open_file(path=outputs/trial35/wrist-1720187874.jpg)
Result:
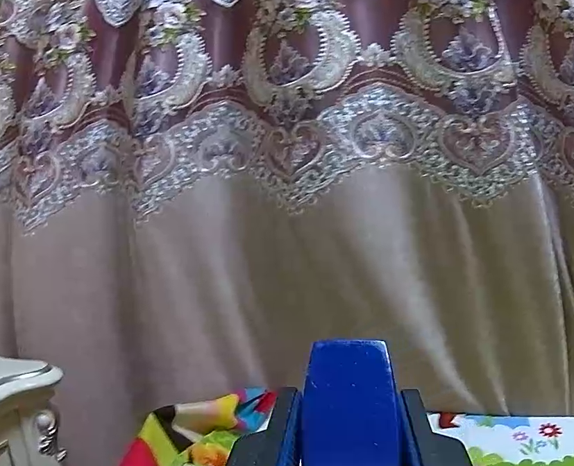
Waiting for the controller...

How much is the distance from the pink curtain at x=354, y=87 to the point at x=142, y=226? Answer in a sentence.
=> The distance from the pink curtain at x=354, y=87 to the point at x=142, y=226 is 419 mm.
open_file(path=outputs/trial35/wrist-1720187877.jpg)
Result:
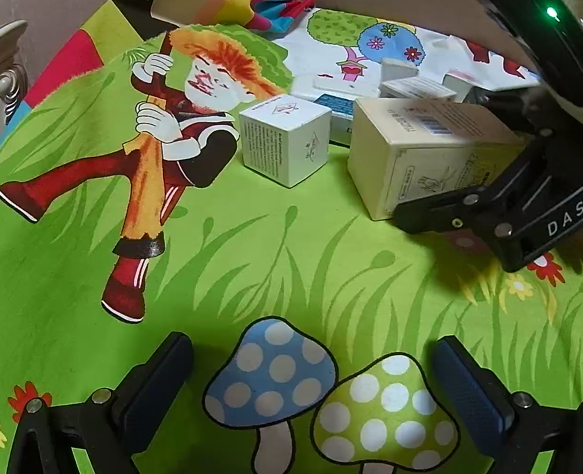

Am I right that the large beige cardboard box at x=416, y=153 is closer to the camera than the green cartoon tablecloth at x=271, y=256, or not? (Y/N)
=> Y
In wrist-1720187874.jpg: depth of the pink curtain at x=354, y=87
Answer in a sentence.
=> The distance from the camera to the pink curtain at x=354, y=87 comes out to 675 mm.
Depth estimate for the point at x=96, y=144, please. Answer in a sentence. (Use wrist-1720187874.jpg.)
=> The distance from the camera to the point at x=96, y=144 is 781 mm.
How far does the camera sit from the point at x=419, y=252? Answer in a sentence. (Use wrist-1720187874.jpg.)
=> From the lens, the point at x=419, y=252 is about 676 mm away.
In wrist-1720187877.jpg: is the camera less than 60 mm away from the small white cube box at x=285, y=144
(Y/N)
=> N
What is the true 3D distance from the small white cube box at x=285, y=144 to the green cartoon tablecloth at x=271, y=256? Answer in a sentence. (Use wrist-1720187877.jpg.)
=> Measured in 3D, the distance from the small white cube box at x=285, y=144 to the green cartoon tablecloth at x=271, y=256 is 60 mm.
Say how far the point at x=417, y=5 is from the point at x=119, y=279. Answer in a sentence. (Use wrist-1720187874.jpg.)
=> Measured point to point, the point at x=417, y=5 and the point at x=119, y=279 are 713 mm apart.
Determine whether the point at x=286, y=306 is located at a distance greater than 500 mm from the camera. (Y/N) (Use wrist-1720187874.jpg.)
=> Y
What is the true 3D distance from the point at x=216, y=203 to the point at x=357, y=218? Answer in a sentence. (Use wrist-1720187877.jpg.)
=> In the real scene, the point at x=216, y=203 and the point at x=357, y=218 are separated by 82 mm, point to point.
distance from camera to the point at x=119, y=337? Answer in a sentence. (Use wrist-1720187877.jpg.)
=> The point at x=119, y=337 lies at roughly 111 mm from the camera.
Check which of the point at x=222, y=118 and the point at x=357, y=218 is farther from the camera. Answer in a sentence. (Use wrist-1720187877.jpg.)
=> Between the point at x=222, y=118 and the point at x=357, y=218, the more distant from the lens is the point at x=222, y=118.
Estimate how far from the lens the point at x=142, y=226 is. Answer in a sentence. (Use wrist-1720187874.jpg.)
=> The point at x=142, y=226 has a depth from the camera of 700 mm.
